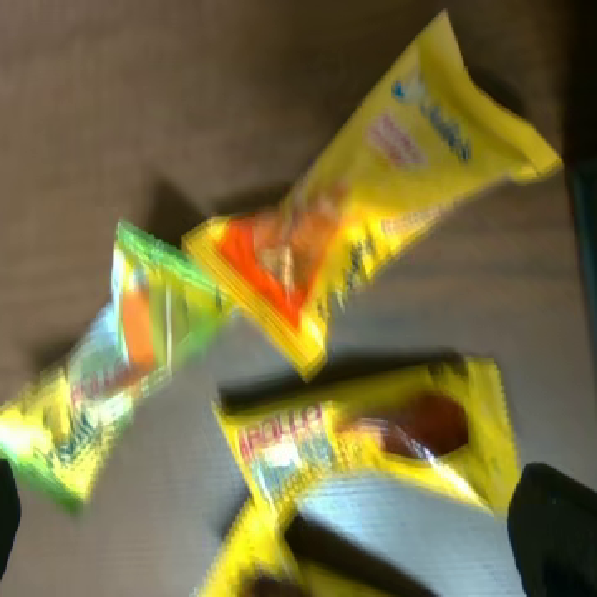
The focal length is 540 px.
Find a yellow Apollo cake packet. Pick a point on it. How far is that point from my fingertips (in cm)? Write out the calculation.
Where the fingertips would meet: pixel (253, 489), depth ≈ 9.5 cm
Yellow Apollo cake packet: pixel (430, 143), depth ≈ 17.0 cm
Forward = object depth - fingertip depth = 17.0 - 9.5 = 7.5 cm
Right of the fingertips ≈ 5.5 cm
Down from the fingertips ≈ -8.3 cm
Total distance = √(forward² + right² + down²) = √(7.5² + 5.5² + (-8.3)²) = 12.5 cm
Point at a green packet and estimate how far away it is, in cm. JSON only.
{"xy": [53, 430], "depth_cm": 21.1}
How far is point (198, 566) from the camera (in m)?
0.244
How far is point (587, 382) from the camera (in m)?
0.200
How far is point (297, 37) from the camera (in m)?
0.205
